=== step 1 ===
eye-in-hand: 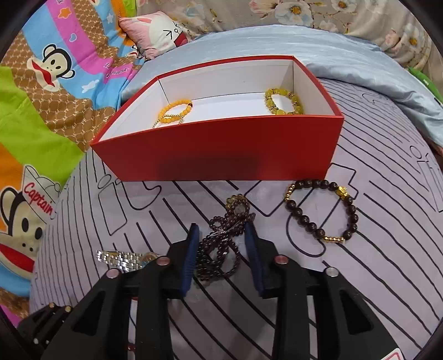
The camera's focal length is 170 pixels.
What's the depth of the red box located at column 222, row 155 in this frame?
12.8 cm

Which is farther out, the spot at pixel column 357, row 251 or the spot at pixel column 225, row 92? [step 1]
The spot at pixel column 225, row 92

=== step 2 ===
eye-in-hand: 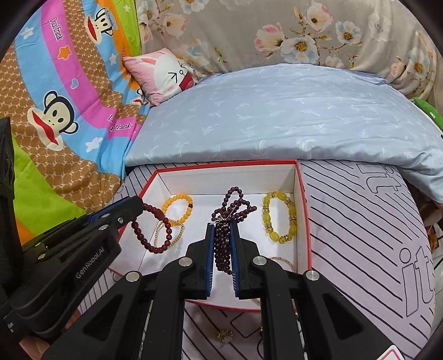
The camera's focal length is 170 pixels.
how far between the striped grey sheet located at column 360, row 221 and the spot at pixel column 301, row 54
96.9 cm

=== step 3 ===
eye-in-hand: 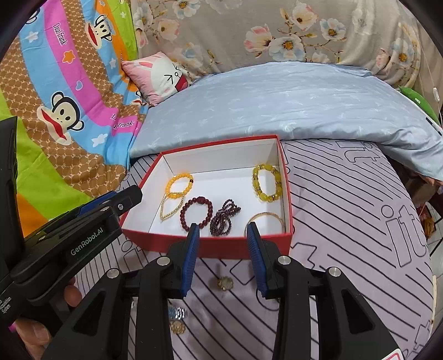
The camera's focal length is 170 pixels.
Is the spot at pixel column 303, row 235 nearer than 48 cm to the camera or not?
Yes

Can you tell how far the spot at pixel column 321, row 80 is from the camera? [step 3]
56.7 cm

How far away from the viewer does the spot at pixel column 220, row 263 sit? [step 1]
11.6 cm

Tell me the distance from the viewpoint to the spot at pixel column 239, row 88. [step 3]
62.8 cm

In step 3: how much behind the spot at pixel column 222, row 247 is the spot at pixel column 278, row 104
25.1 cm

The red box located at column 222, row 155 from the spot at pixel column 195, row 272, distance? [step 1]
9.0 cm

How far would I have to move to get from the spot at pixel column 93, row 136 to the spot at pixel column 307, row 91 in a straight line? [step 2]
74.5 cm

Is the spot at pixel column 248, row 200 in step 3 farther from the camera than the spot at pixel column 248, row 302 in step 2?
Yes

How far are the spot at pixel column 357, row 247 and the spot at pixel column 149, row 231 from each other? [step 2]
31.1 cm

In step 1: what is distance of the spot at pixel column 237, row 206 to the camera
13.7 cm

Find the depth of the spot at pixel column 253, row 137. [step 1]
10.8 cm

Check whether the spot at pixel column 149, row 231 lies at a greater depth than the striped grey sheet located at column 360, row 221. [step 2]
Yes

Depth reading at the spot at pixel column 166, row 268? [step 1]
7.2 cm

